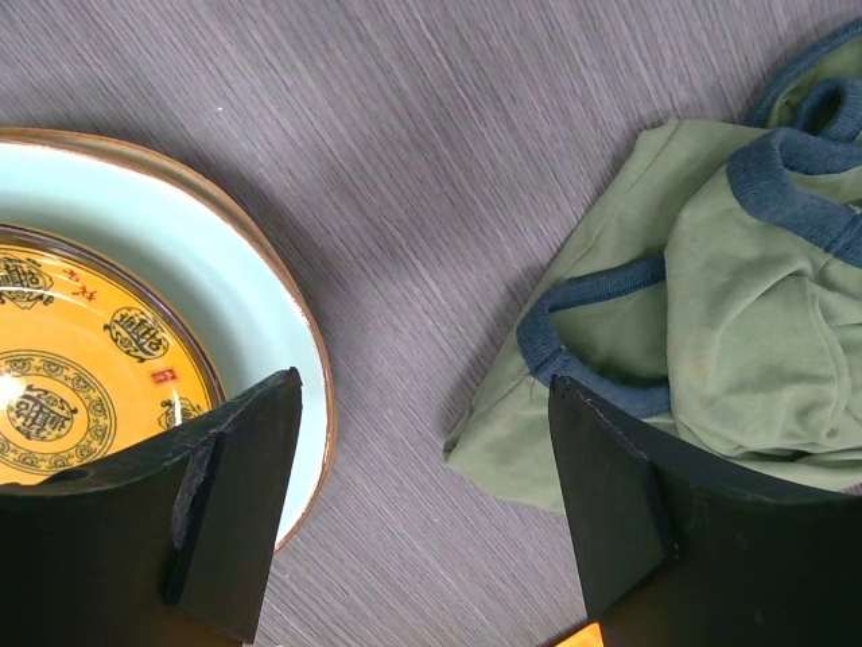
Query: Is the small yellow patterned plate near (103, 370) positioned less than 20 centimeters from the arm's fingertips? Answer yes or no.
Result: yes
